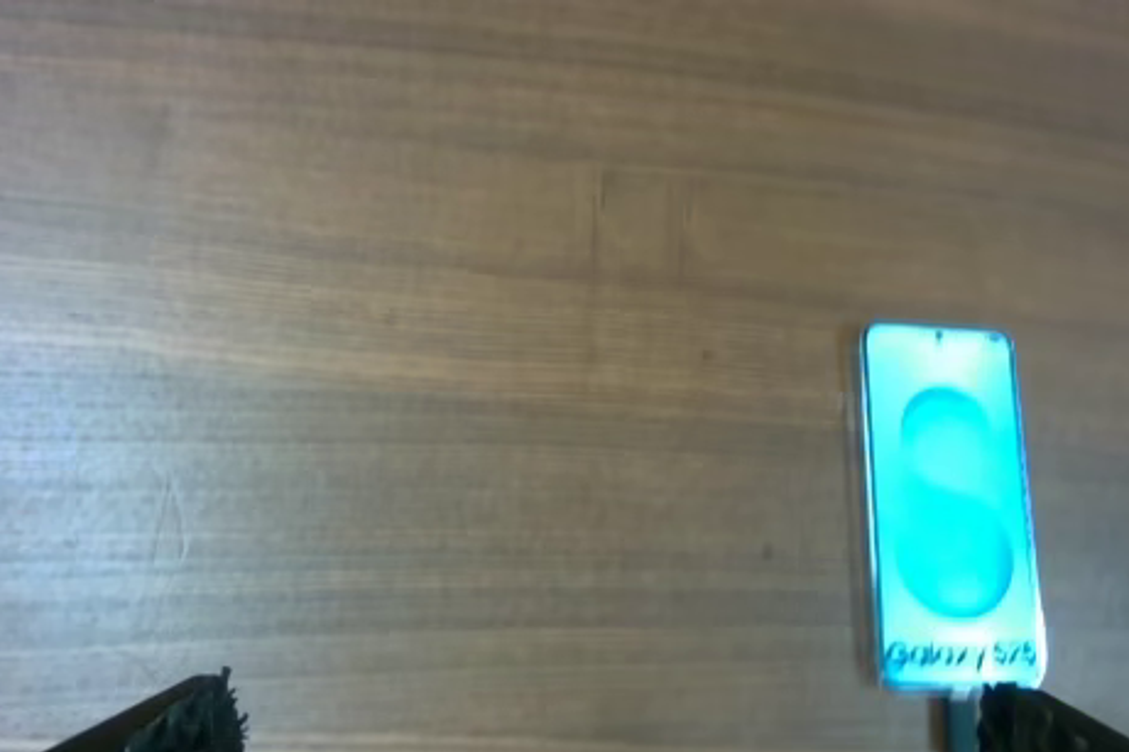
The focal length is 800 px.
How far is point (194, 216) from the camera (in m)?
0.29
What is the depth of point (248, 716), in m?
0.26
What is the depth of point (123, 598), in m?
0.26
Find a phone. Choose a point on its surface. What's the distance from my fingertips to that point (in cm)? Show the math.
Where the fingertips would meet: at (618, 724), depth ≈ 9.5 cm
Phone: at (948, 513), depth ≈ 31.8 cm
Ahead = object depth - fingertip depth = 31.8 - 9.5 = 22.3 cm
Right of the fingertips ≈ 13.1 cm
Down from the fingertips ≈ -0.6 cm
Distance = sqrt(ahead^2 + right^2 + down^2) = sqrt(22.3^2 + 13.1^2 + (-0.6)^2) = 25.9 cm
